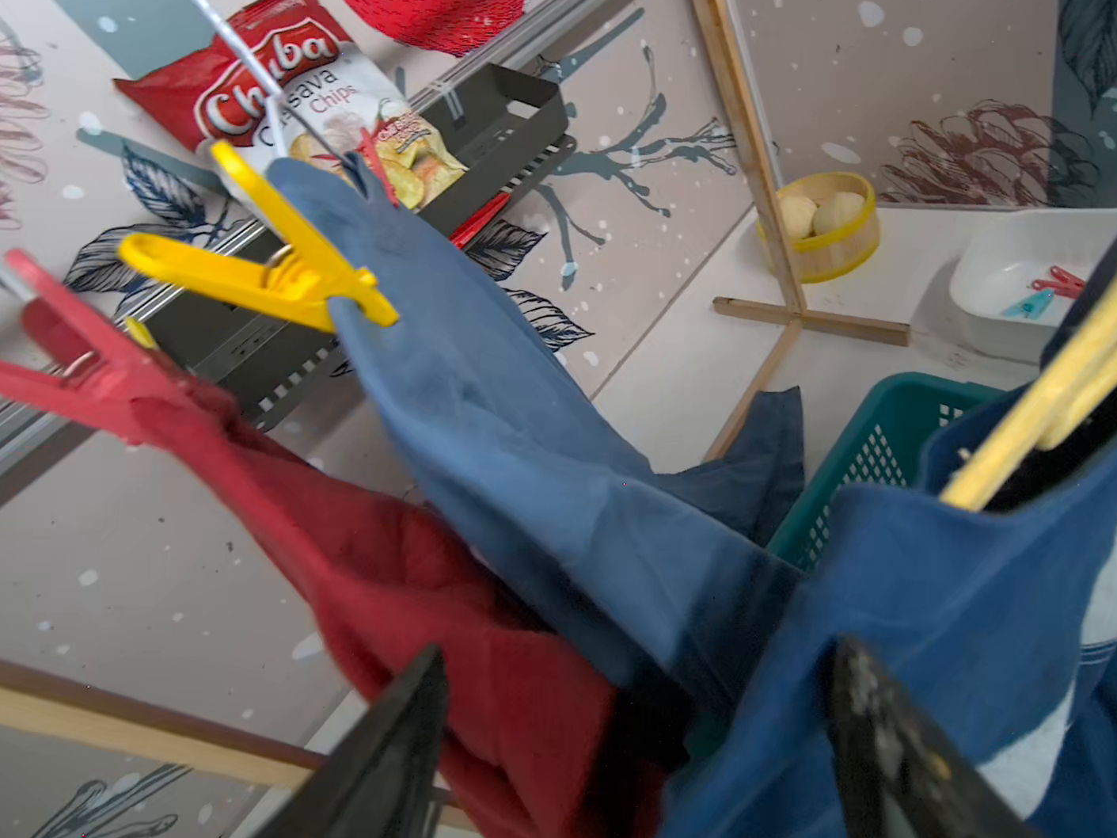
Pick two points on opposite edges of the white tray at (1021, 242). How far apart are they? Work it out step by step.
Actual size: about 17.5 cm
Edges: (974, 345), (1063, 209)
Size in pixels = sqrt((1063 - 974)^2 + (345 - 209)^2) = 163 px
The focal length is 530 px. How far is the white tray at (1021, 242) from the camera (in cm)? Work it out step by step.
Depth = focal length * actual size / size in pixels = 530 * 17.5 / 163 = 56.9 cm
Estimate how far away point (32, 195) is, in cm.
42.2
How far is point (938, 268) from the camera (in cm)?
66.9
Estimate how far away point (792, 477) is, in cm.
55.7
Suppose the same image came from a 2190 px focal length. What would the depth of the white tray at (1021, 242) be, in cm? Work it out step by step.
Depth = focal length * actual size / size in pixels = 2190 * 17.5 / 163 = 235.1 cm
